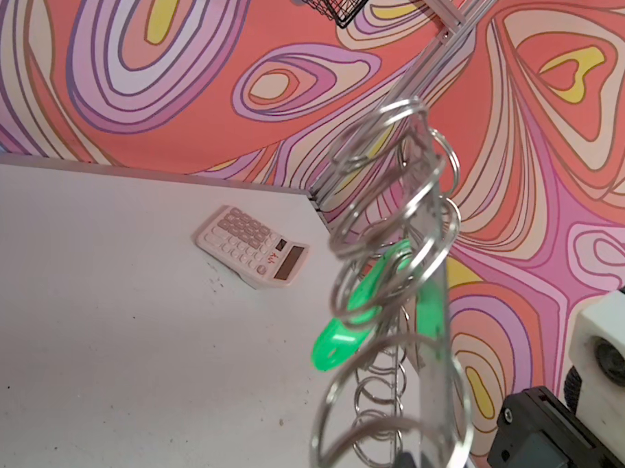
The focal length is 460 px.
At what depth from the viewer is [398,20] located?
31.12 inches

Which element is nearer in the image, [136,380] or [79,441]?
[79,441]

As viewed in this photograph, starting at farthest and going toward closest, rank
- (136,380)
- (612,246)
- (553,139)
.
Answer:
1. (553,139)
2. (612,246)
3. (136,380)

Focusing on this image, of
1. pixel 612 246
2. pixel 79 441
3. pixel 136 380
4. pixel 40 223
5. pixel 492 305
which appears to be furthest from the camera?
pixel 492 305

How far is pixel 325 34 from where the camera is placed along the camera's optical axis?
75.0cm

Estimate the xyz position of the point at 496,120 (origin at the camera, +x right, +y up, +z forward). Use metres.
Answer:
(0.341, 0.196, 0.793)

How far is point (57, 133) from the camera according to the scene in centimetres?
67.9

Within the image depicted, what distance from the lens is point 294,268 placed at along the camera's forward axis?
749mm

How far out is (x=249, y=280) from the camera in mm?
717

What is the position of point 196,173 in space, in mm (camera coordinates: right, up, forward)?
(-181, 98, 848)

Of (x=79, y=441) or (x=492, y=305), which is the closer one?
(x=79, y=441)

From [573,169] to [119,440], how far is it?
70.2cm

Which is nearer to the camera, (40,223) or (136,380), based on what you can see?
(136,380)

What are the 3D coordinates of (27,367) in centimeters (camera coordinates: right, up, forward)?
(-24.3, -11.1, 49.2)

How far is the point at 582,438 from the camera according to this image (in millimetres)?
187

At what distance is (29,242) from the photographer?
57.6cm

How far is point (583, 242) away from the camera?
685 millimetres

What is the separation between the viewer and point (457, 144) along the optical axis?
84.7 cm

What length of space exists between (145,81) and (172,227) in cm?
18.5

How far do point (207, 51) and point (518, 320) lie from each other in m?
0.637

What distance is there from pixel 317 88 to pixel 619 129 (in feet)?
1.701

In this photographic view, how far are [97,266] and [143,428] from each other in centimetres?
18.9

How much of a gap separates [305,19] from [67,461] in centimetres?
57.9
